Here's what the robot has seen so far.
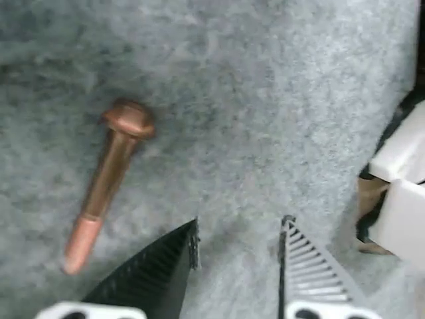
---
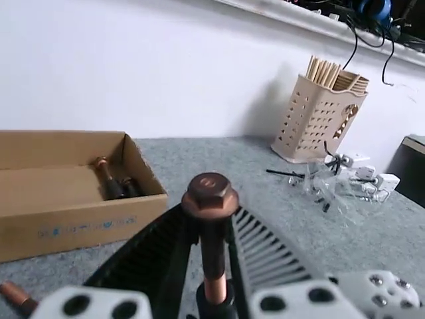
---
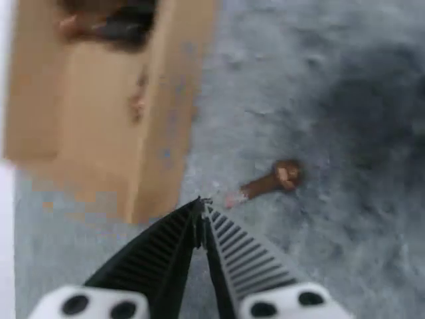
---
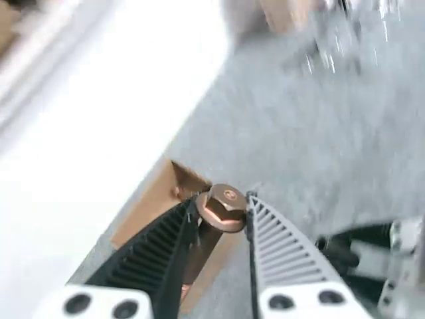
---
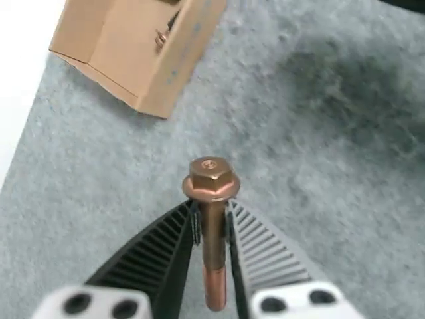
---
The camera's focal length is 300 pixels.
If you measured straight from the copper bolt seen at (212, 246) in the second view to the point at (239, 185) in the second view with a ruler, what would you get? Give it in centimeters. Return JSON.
{"value_cm": 35.5}

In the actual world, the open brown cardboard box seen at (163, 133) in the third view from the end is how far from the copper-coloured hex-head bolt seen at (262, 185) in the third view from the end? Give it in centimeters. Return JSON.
{"value_cm": 7.1}

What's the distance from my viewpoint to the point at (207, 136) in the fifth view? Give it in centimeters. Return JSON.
{"value_cm": 29.9}

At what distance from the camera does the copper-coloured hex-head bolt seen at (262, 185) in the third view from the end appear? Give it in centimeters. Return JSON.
{"value_cm": 19.0}

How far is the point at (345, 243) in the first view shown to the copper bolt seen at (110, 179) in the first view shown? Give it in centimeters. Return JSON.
{"value_cm": 17.1}

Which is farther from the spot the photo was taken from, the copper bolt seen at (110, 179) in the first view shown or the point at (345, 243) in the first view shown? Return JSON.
{"value": "point at (345, 243) in the first view shown"}

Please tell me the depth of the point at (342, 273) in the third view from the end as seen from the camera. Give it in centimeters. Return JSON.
{"value_cm": 18.1}

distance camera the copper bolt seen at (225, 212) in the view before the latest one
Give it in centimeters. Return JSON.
{"value_cm": 11.4}

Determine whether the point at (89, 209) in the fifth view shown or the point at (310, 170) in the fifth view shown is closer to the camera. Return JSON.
{"value": "point at (310, 170) in the fifth view shown"}

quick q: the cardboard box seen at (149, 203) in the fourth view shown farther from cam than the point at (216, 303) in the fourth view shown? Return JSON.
{"value": true}

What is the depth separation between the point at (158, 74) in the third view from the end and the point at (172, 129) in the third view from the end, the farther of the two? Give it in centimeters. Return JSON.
{"value_cm": 2.7}

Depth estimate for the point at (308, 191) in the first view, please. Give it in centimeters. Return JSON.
{"value_cm": 17.5}

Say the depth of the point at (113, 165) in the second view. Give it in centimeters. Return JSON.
{"value_cm": 42.2}

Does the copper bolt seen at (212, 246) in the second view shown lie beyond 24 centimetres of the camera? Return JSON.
{"value": false}

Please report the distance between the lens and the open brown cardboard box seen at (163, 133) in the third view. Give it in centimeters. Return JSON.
{"value_cm": 18.9}

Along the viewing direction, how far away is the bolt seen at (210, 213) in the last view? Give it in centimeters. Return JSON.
{"value_cm": 11.4}

